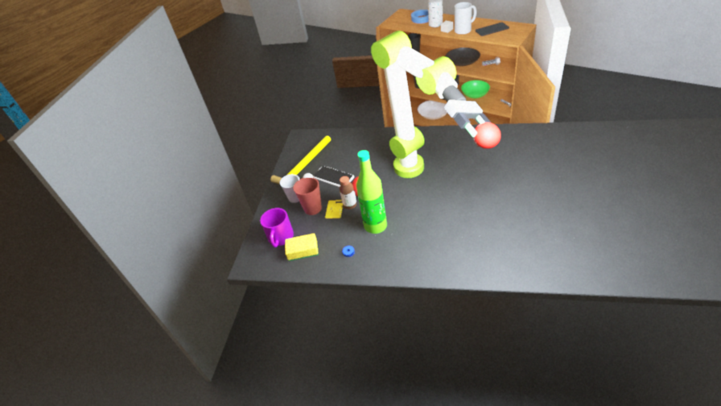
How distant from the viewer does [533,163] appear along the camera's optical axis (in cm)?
162.8

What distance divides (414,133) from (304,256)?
56.1cm

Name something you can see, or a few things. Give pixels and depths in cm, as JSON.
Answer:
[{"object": "mug", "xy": [278, 231], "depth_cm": 147.2}, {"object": "bottle", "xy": [370, 196], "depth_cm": 138.1}, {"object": "cup", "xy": [310, 199], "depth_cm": 153.5}]

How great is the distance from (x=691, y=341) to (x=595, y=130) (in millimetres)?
977

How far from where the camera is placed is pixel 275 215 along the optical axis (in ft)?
5.041

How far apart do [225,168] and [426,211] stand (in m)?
1.078

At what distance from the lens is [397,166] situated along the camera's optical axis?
65.64 inches

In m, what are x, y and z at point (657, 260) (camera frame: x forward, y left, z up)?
(1.278, -0.826, -0.160)

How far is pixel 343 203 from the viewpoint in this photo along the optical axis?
1.588 meters

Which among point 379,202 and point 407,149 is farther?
point 407,149

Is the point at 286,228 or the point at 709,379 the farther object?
the point at 709,379

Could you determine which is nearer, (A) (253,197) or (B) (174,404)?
(B) (174,404)

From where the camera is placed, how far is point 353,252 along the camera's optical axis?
1442mm

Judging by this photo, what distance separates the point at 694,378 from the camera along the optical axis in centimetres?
177.4

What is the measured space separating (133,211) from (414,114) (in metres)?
1.637

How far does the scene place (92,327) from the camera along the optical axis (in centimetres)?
234.6

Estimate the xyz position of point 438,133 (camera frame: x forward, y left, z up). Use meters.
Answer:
(1.832, -0.310, 0.278)

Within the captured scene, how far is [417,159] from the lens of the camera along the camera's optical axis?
5.516 feet
